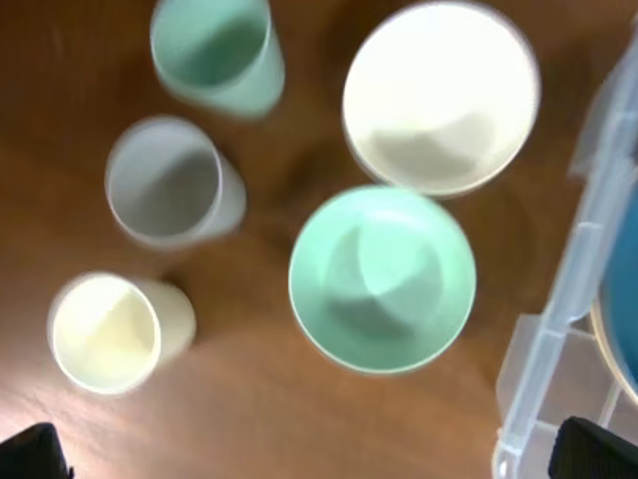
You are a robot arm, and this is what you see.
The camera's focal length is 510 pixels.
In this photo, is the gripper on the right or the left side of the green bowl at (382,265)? left
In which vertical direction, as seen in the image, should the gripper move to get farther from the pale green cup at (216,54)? down
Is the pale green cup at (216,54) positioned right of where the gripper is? no
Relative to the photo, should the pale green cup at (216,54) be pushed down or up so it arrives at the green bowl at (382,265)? down
